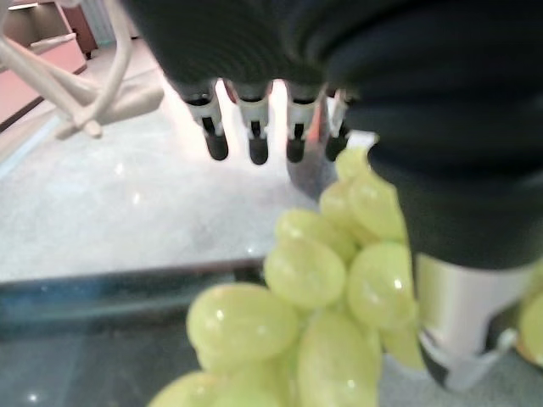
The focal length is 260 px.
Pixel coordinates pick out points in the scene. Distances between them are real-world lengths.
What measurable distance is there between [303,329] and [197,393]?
1.78 inches

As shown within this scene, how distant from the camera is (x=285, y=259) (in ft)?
0.362

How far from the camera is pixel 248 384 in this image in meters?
0.089

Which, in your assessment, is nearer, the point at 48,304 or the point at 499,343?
the point at 499,343

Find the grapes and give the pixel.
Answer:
[322,297]

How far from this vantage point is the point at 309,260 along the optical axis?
0.110 meters

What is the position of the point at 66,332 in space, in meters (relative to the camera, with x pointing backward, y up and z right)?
(-0.121, -0.054, -0.097)

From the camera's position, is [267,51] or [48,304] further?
[48,304]

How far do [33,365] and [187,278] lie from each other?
0.231 feet

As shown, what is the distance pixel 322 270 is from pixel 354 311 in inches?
0.81

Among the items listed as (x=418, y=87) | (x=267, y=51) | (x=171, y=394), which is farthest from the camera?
(x=171, y=394)

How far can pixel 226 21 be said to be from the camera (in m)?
0.060

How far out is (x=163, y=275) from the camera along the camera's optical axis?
143mm

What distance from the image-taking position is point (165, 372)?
0.353ft

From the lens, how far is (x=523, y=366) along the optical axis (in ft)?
0.348

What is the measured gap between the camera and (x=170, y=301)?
0.131 meters

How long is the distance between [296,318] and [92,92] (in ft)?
1.451

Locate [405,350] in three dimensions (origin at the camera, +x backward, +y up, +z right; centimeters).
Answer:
(-10.7, -5.5, 5.2)
